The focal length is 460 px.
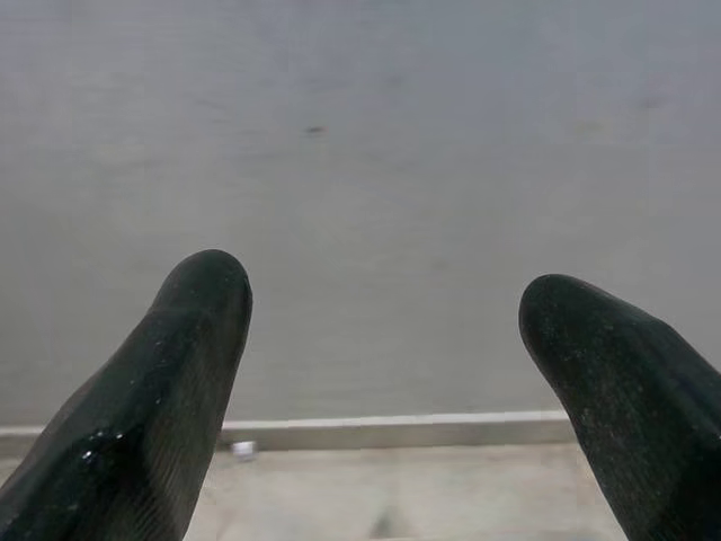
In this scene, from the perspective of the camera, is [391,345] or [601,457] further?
[391,345]

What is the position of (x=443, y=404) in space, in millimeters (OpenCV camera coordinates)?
(155, 255, 890)

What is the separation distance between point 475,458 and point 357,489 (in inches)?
9.67

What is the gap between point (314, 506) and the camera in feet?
2.81

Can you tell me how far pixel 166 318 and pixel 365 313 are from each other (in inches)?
28.04

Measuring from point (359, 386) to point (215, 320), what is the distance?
806mm

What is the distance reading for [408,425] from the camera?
910mm

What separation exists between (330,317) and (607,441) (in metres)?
0.71

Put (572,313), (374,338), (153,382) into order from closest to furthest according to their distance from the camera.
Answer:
(153,382)
(572,313)
(374,338)

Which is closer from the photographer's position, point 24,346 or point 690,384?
point 690,384

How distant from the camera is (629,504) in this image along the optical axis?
0.229 feet

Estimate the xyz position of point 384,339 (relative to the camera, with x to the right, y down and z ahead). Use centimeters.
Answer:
(3.8, 11.8, 80.3)

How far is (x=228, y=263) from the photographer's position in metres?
0.10

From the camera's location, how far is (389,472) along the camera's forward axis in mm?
907

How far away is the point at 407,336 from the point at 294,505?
1.273 ft

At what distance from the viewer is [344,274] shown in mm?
753

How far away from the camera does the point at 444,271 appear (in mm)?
756

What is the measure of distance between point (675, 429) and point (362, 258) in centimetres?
68.7

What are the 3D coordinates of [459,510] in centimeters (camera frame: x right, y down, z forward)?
(17.7, 43.9, 84.7)

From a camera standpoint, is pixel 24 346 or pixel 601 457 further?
pixel 24 346

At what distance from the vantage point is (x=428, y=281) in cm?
76.2

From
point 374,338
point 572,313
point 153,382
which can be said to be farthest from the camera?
point 374,338

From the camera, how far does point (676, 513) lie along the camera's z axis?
2.40 inches
